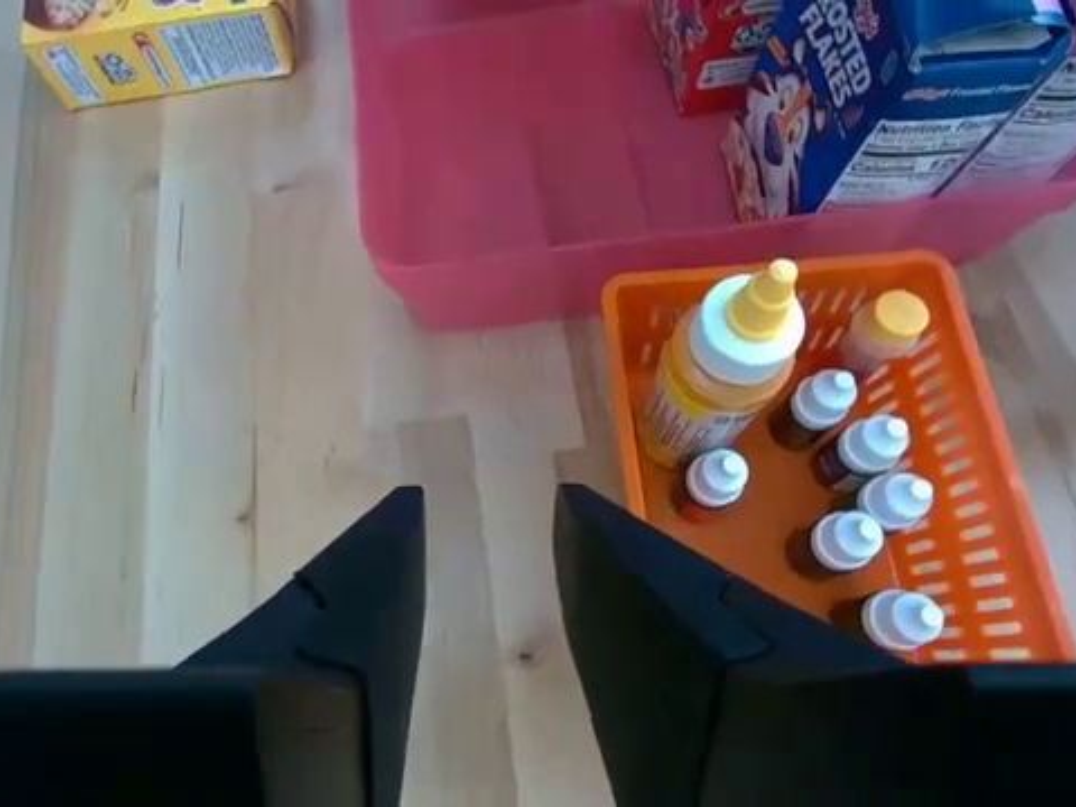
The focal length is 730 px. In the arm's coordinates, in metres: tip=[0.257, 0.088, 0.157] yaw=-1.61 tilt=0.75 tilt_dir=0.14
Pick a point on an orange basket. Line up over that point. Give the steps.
Orange basket: pixel (1000, 483)
Going straight down, the gripper lands at: (540, 616)
Offset right in the picture: about 0.137 m
Offset up in the picture: about 0.032 m
Picture right, in the arm's axes = (cos(yaw), sin(yaw)) = (cos(-1.61), sin(-1.61)) = (-0.039, -0.999)
Picture up, in the arm's axes = (-sin(yaw), cos(yaw)) = (0.999, -0.039)
Move = offset right * picture right + offset up * picture up = 0.137 * (-0.039, -0.999) + 0.032 * (0.999, -0.039) = (0.027, -0.138) m
New position = tip + move = (0.257, 0.088) + (0.027, -0.138) = (0.284, -0.050) m
Distance to move = sqrt(0.027^2 + (-0.138)^2) = 0.141 m
Lined up to begin with (within 0.02 m)? 0.141 >= 0.02, so no
